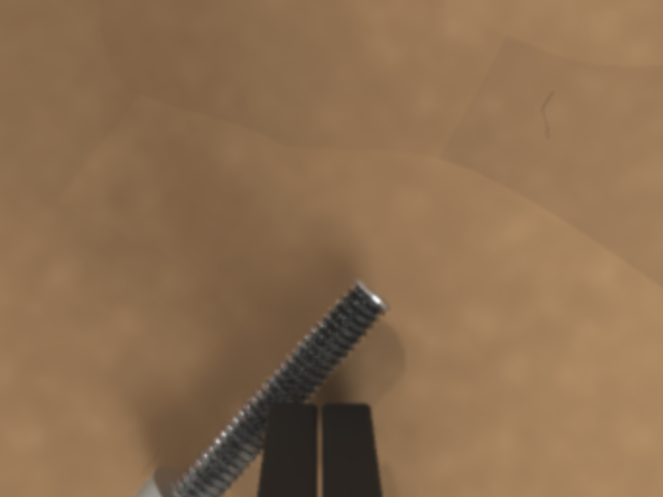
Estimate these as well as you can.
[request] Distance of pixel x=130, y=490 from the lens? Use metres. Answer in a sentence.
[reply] The camera is separated from pixel x=130, y=490 by 0.149 metres.
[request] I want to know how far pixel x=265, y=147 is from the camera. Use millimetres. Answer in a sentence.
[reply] From where the picture was taken, pixel x=265, y=147 is about 160 millimetres away.
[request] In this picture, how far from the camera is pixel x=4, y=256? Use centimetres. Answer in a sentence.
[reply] Seen from the camera, pixel x=4, y=256 lies at a depth of 18.3 centimetres.
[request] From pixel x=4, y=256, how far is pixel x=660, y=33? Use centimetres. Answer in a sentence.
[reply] The 3D distance between pixel x=4, y=256 and pixel x=660, y=33 comes to 14.5 centimetres.
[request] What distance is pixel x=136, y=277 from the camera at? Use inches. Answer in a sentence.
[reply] The estimated depth of pixel x=136, y=277 from the camera is 6.5 inches.
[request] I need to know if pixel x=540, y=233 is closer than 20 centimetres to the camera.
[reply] yes
